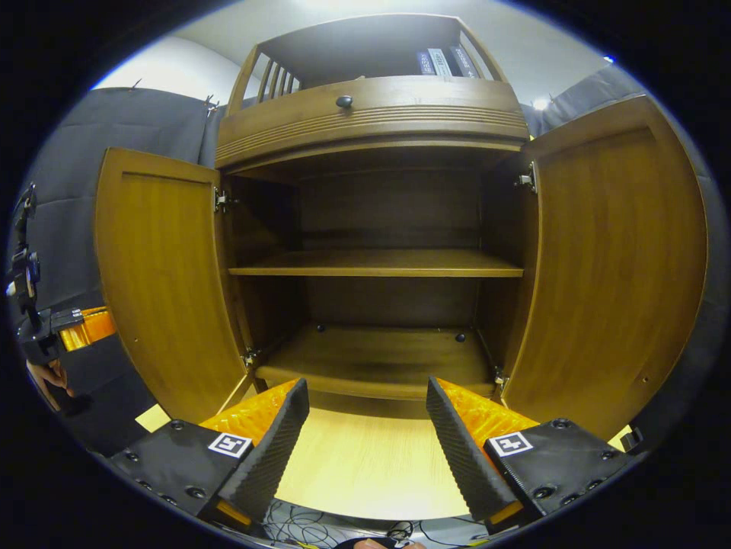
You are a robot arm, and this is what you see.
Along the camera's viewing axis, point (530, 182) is 12.6 inches out.
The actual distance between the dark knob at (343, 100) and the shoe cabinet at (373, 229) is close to 17.8 inches.
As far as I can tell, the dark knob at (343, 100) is 12.1 inches from the camera.
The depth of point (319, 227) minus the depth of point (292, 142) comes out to 15.2 inches.
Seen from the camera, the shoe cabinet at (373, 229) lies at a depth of 28.3 inches.
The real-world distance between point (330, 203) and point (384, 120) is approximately 16.6 inches.
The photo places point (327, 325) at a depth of 30.6 inches.
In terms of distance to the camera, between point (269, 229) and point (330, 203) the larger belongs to point (330, 203).
